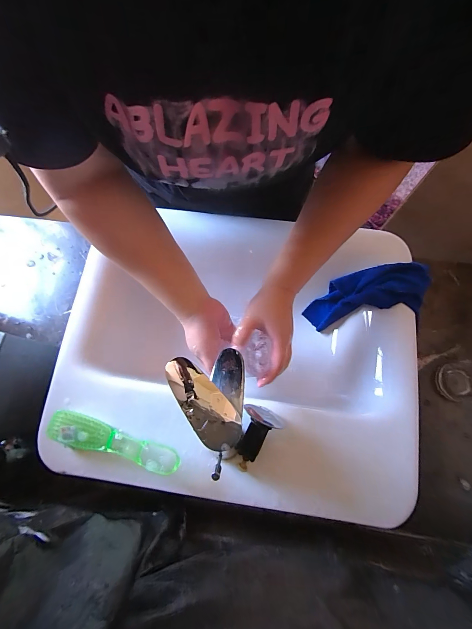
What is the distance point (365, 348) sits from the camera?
481 mm

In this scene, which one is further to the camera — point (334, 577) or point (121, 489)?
point (121, 489)

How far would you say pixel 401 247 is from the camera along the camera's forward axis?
0.463m

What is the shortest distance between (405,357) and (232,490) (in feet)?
1.043

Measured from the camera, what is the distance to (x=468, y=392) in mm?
488

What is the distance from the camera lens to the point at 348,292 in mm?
481

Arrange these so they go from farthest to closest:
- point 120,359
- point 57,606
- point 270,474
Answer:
point 120,359
point 270,474
point 57,606

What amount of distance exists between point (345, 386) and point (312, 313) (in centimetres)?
14.0

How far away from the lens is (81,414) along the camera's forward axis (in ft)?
1.317

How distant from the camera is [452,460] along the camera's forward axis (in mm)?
475

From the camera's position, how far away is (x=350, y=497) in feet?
1.257

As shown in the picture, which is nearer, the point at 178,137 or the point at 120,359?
the point at 178,137

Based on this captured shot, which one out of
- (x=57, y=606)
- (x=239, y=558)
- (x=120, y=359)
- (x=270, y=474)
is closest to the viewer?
(x=57, y=606)

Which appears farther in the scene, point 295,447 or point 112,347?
point 112,347

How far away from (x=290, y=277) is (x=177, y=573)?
0.350m

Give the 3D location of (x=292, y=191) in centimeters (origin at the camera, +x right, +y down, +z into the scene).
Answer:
(11.1, -24.1, 55.9)

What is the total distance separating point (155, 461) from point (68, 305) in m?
0.384

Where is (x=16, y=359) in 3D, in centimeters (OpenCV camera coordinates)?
(-35.5, 7.3, 45.9)

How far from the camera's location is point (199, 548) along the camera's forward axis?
34.2cm

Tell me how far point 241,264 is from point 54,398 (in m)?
0.377

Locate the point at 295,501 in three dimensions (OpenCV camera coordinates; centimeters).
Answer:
(8.0, 24.9, 37.8)

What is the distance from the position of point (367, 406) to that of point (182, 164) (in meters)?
0.428

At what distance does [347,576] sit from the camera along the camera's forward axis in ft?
0.959
